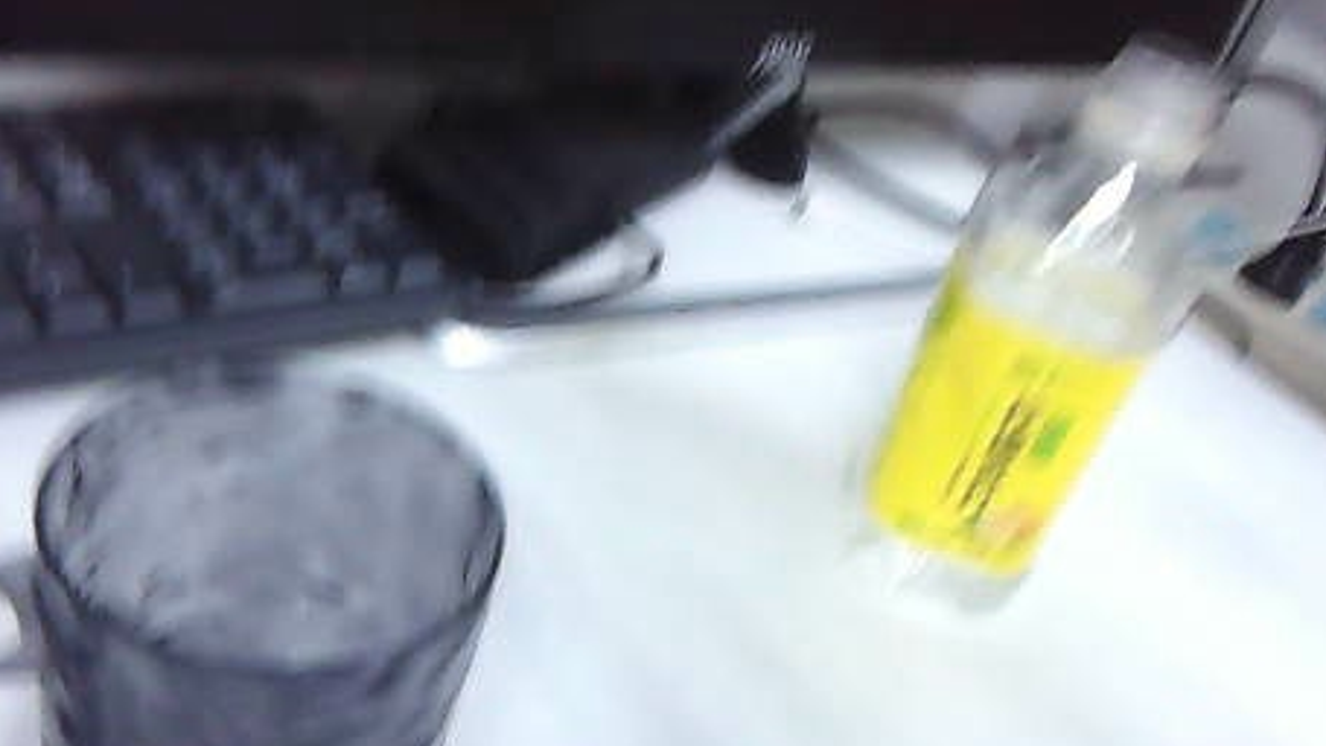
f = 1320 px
[INFO] depth of the bottle: 0.331 m.
[INFO] depth of the cup: 0.233 m.
[INFO] width of the bottle in scene: 0.055 m.
